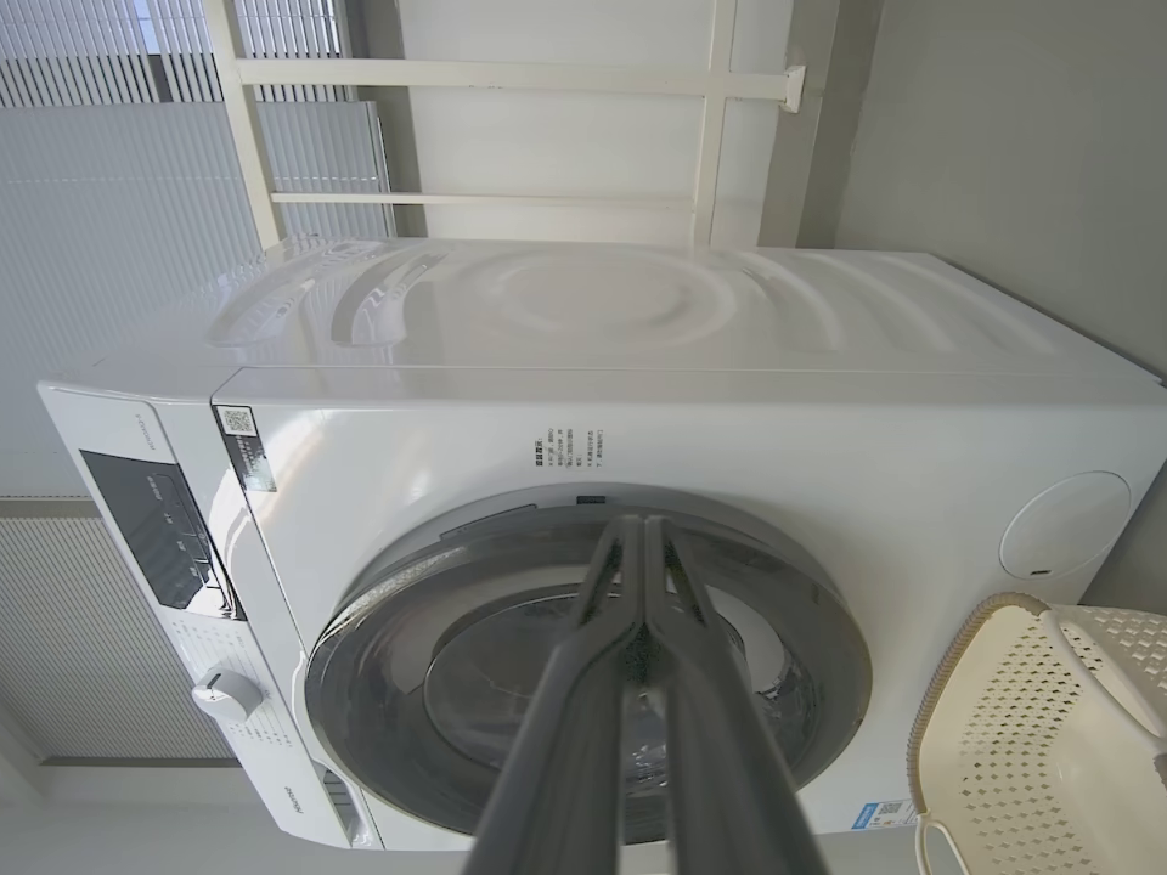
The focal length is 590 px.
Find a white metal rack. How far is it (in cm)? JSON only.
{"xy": [715, 80], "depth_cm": 97.1}
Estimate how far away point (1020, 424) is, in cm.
39.0
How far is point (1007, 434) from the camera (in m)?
0.395
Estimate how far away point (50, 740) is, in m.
1.697
